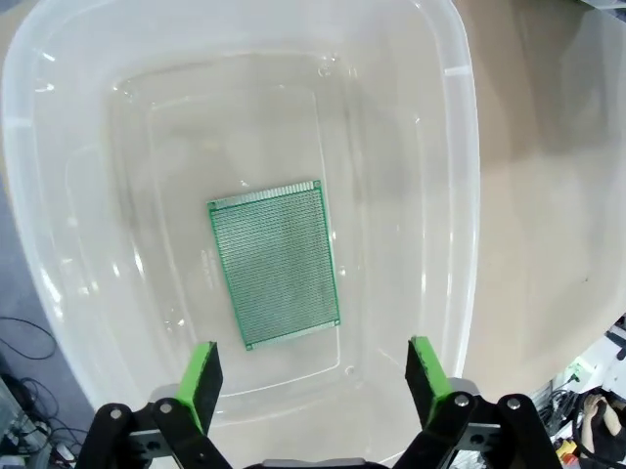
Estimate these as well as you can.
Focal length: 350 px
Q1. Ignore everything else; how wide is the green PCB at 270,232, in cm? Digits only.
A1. 8.0

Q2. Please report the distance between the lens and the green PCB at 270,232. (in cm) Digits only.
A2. 24.4

